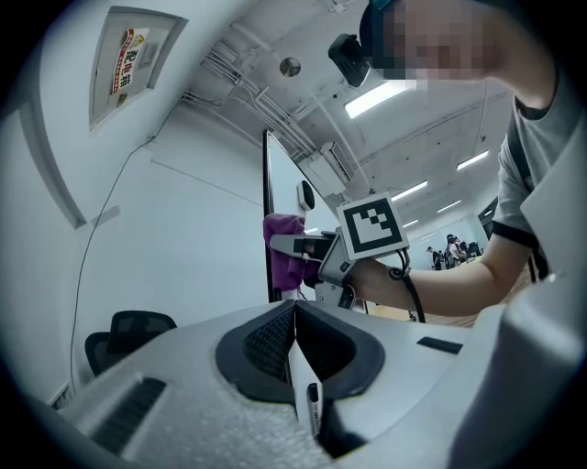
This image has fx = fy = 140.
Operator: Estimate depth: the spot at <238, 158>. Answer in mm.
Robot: Somewhere near 1477 mm.
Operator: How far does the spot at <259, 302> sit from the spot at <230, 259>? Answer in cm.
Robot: I get 44.6 cm.
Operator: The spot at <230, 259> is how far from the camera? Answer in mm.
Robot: It's about 1049 mm away.
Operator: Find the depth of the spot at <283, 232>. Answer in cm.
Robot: Depth: 22.6 cm.
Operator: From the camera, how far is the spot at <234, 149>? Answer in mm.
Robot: Maybe 1461 mm.
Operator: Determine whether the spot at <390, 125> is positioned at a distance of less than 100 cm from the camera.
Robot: No
